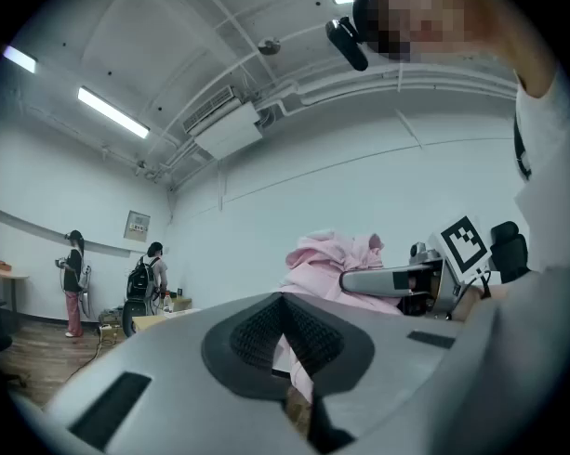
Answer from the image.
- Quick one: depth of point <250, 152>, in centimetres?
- 205 cm.
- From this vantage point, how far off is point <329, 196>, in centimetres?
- 137 cm.
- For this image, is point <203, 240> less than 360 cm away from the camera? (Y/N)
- Y.
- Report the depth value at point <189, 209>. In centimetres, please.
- 240 cm.
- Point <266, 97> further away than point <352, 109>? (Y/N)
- N.
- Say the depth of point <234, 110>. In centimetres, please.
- 132 cm.
